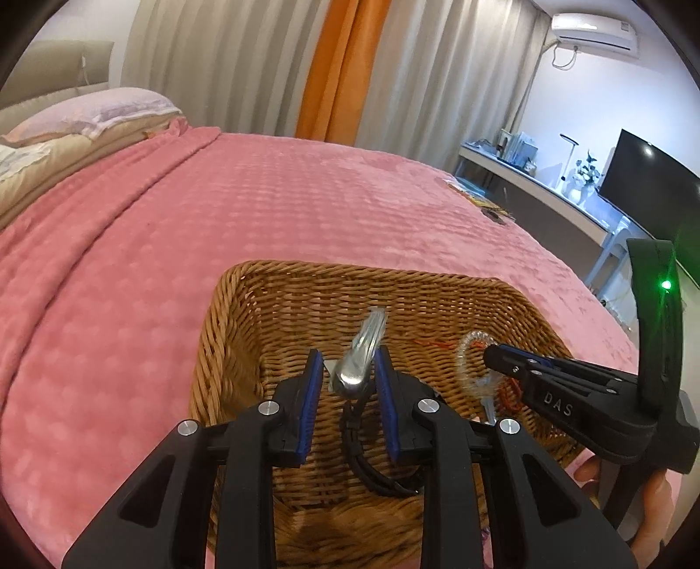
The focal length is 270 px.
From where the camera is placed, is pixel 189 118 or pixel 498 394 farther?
pixel 189 118

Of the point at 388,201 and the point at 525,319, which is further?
the point at 388,201

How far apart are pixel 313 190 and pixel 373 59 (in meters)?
1.609

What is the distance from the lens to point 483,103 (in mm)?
1597

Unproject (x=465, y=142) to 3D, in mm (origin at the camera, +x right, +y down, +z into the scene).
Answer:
(923, -1172, 1777)

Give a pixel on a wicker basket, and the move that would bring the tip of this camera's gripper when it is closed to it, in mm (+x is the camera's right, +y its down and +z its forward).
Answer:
(245, 307), offset (-70, -23, 42)

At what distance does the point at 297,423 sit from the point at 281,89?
1847 mm

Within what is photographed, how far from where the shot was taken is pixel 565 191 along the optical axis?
136.8cm

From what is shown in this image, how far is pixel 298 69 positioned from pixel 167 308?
1763mm

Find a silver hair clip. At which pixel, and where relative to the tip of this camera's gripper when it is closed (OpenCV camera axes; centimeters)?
(363, 350), offset (0.6, -0.7, -1.0)

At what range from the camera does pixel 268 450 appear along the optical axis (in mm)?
63

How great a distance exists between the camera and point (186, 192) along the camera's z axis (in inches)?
15.64

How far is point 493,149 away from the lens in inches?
68.22

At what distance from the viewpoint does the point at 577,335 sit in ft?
1.096

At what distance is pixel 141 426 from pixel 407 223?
48.5cm

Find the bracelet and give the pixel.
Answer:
(470,363)

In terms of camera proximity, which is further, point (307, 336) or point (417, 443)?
point (307, 336)

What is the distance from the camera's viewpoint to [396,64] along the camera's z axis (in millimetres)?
1353

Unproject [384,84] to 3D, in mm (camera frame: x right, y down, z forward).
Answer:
(239, -1415, 1453)

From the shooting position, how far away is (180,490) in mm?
40
